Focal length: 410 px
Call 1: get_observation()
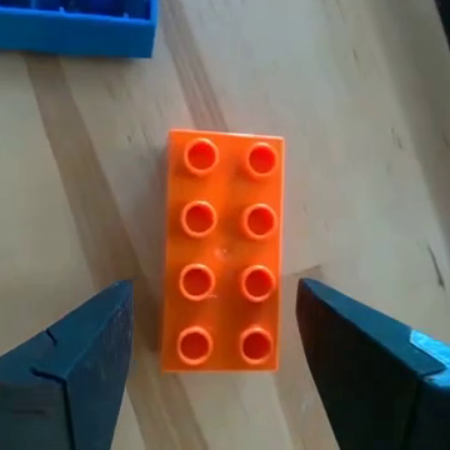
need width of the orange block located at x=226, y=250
Maybe 1.2 inches.
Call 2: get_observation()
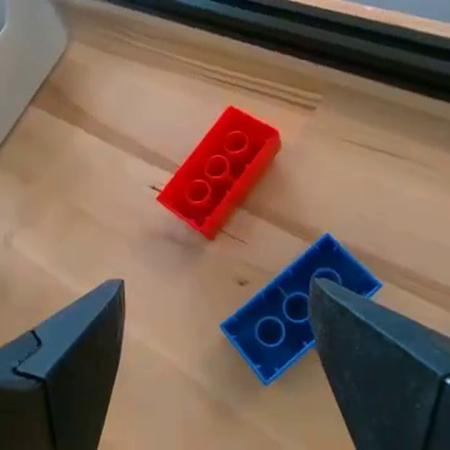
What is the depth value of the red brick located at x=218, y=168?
The depth is 8.2 inches.
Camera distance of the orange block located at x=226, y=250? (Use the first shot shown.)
That's 4.2 inches.
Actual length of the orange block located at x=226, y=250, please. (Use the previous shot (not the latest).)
Best guess, 2.4 inches.
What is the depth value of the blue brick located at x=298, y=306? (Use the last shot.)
About 7.0 inches.
